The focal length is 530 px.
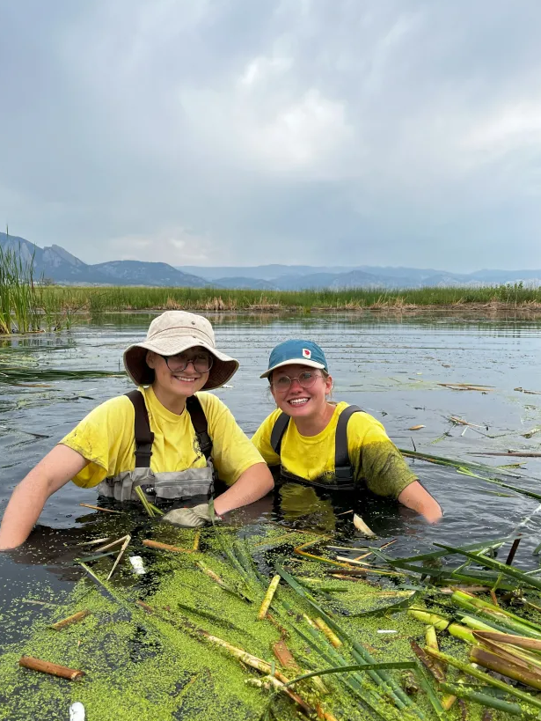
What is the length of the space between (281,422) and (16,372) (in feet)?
18.6

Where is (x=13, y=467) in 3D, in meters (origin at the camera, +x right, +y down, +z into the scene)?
(-2.42, 1.01, 4.88)

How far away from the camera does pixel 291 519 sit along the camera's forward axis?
3871mm

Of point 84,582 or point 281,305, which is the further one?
point 281,305

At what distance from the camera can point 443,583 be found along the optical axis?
269 centimetres

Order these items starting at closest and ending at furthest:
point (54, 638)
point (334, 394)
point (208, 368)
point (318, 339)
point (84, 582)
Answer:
point (54, 638) < point (84, 582) < point (208, 368) < point (334, 394) < point (318, 339)

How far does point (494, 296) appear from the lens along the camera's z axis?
28.9 m

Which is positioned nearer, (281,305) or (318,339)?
(318,339)

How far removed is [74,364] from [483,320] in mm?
19010

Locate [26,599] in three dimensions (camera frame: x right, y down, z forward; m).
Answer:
(-1.21, 1.19, 2.54)

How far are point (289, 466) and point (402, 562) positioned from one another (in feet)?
5.97

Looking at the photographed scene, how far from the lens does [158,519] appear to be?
3.71m

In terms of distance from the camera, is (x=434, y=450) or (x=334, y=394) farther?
(x=334, y=394)

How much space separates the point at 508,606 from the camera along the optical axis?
2482 millimetres

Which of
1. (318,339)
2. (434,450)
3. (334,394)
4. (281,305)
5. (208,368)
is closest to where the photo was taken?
(208,368)

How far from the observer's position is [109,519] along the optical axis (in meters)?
3.76

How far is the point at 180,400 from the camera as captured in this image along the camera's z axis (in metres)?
3.84

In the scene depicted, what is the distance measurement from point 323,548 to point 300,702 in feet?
5.23

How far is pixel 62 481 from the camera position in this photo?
10.7ft

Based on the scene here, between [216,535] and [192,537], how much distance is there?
0.16 meters

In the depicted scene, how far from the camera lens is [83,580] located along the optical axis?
8.98ft

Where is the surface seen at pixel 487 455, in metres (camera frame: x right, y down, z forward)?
(2.21, 0.97, 5.36)

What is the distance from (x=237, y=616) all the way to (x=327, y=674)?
1.93 feet
